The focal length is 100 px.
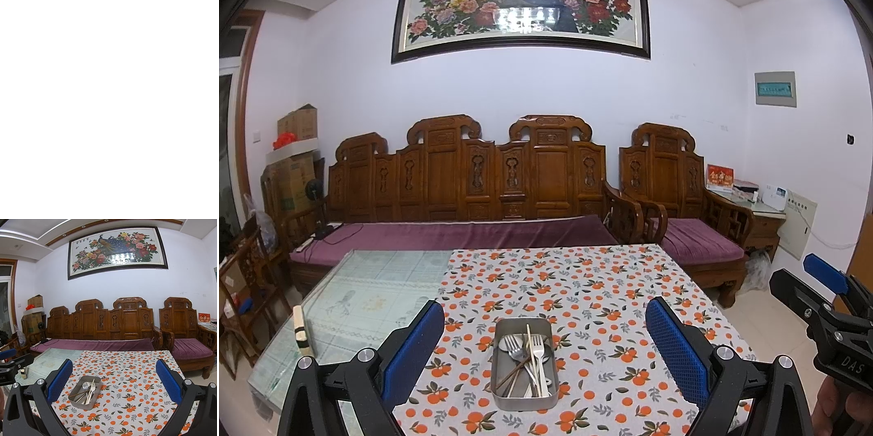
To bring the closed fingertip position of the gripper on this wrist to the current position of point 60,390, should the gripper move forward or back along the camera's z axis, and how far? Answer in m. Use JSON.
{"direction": "back", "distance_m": 0.052}

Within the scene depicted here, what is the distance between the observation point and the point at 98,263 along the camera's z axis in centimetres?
154.7

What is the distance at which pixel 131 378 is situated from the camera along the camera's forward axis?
56.4cm

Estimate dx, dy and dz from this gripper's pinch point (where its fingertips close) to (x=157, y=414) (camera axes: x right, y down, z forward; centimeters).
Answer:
(19.4, 33.0, 15.4)

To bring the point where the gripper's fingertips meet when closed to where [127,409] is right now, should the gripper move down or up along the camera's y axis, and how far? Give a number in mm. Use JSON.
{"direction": "down", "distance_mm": 326}

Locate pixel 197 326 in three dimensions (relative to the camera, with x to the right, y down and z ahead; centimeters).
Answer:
(140.9, -4.4, 119.3)

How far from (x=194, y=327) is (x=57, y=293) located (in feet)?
8.67

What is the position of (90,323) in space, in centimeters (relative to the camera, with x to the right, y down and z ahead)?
(-30.3, -7.0, 172.5)

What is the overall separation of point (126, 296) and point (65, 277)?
1.26 m

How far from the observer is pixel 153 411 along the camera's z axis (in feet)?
0.99

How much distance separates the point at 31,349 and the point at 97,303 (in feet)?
4.75

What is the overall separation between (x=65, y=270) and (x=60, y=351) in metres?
1.63

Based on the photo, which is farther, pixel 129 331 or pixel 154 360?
pixel 129 331

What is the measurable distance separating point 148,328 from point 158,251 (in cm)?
134.4

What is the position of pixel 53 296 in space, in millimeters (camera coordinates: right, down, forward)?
(-1186, -686, 1930)

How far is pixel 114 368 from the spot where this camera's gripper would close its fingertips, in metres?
0.62

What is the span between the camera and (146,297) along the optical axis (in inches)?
58.31

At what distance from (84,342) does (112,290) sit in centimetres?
94.1

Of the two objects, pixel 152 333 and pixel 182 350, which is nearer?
pixel 182 350

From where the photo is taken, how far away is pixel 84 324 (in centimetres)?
175.4

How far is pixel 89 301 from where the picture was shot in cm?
171.0

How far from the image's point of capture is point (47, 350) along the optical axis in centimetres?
106.9

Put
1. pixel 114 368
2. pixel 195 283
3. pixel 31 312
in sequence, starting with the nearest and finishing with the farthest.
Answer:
pixel 114 368
pixel 195 283
pixel 31 312

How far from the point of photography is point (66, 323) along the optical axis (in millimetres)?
1862

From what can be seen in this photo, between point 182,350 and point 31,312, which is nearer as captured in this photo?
point 182,350

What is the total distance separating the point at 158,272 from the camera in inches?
52.78

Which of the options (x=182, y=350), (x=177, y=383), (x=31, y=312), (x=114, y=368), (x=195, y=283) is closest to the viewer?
(x=177, y=383)
